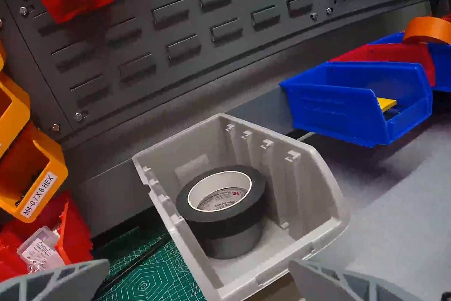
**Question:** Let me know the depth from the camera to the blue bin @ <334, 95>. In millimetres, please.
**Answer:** about 333 millimetres

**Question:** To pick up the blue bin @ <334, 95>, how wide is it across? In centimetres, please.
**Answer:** about 19.8 centimetres

